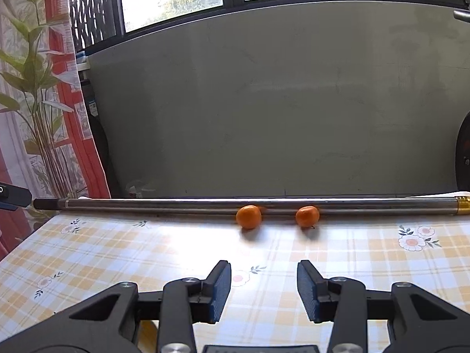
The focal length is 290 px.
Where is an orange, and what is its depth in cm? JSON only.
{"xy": [248, 216], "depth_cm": 43.0}
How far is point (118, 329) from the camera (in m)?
0.061
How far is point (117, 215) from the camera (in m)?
0.531
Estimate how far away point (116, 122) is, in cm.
155.3
